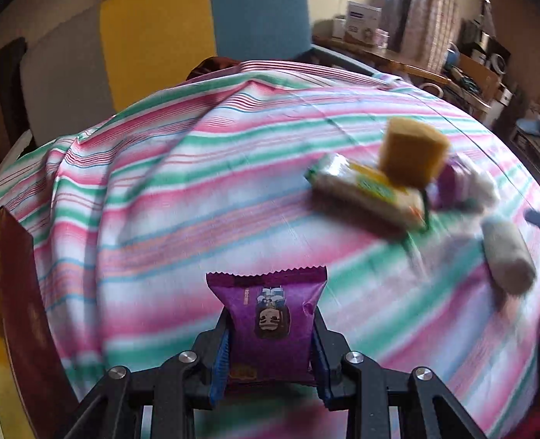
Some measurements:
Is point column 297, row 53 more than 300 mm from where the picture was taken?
yes
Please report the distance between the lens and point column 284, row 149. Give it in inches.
9.1 in.
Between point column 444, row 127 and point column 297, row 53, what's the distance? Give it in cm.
Best guess: 64.7 cm.
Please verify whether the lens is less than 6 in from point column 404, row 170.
no
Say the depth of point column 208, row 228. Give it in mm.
Point column 208, row 228 sits about 163 mm away.
